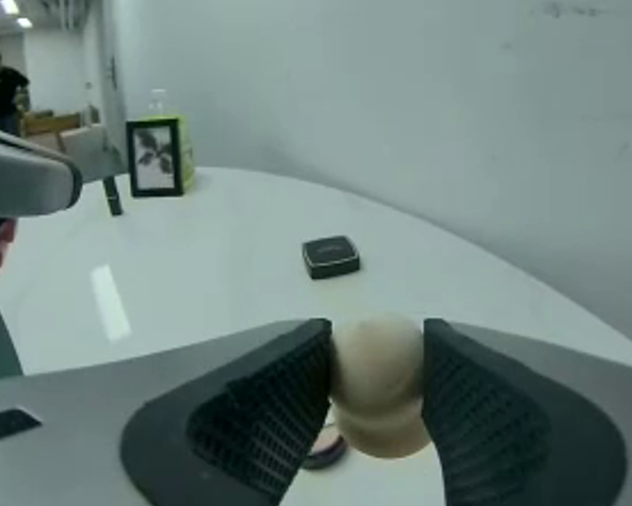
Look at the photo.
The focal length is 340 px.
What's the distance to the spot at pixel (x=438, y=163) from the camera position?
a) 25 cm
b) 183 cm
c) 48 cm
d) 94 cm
c) 48 cm
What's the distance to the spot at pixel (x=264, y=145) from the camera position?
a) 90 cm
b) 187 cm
a) 90 cm
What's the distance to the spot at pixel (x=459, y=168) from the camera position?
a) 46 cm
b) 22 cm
a) 46 cm
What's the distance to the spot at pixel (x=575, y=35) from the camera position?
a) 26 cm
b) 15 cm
a) 26 cm
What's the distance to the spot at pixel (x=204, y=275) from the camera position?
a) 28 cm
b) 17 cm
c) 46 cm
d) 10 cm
c) 46 cm
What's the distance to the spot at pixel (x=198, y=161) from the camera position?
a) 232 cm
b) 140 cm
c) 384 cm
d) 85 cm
b) 140 cm
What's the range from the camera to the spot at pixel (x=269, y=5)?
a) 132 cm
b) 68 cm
b) 68 cm
